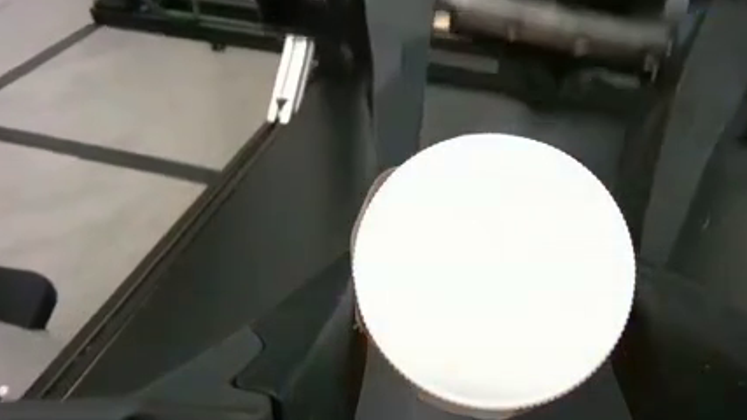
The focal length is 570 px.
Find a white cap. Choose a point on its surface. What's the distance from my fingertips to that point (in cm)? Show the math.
Where the fingertips would meet: at (495, 281), depth ≈ 10.9 cm
White cap: at (492, 258), depth ≈ 8.9 cm
Ahead = object depth − fingertip depth = 8.9 − 10.9 = -2.0 cm
Right of the fingertips ≈ -0.2 cm
Down from the fingertips ≈ -0.7 cm
Distance = √(ahead² + right² + down²) = √((-2.0)² + (-0.2)² + (-0.7)²) = 2.1 cm
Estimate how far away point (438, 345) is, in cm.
8.5
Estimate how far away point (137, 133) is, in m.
1.841
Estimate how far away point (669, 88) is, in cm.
14.4
